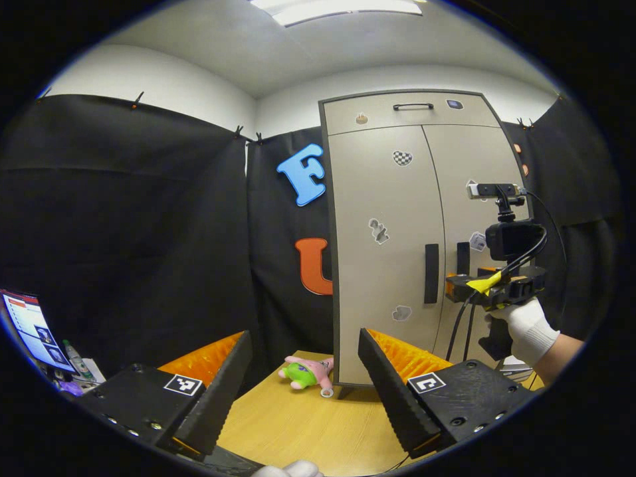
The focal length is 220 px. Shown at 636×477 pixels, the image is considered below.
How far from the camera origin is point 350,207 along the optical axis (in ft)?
1.564

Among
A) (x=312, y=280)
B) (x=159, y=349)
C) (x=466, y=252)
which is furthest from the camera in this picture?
(x=312, y=280)

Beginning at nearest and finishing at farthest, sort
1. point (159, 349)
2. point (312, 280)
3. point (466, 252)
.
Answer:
point (466, 252)
point (159, 349)
point (312, 280)

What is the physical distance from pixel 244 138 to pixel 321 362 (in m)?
1.320

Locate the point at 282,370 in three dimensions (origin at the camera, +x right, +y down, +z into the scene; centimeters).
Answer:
(-13.9, 62.0, 71.5)

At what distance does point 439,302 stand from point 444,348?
0.525 ft

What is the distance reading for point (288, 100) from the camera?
1.386 meters

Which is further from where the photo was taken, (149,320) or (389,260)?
(149,320)

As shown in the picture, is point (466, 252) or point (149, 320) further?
point (149, 320)

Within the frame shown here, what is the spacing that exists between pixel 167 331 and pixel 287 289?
0.626 meters

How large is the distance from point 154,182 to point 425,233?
2.969 feet

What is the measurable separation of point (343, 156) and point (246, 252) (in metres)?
0.735

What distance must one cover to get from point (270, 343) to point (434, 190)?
1167 mm

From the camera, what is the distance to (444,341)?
1.347ft

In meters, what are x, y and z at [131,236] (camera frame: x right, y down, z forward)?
(-0.660, -0.014, 0.543)

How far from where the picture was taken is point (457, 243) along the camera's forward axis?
397 millimetres

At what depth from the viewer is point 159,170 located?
616mm

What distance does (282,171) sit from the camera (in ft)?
3.456

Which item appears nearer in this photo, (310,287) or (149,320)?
(149,320)

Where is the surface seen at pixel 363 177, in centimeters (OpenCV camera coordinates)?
(10.7, -16.2, 46.6)

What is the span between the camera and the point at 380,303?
0.459m

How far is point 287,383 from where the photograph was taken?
2.267ft

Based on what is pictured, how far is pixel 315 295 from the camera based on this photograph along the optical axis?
100.3cm
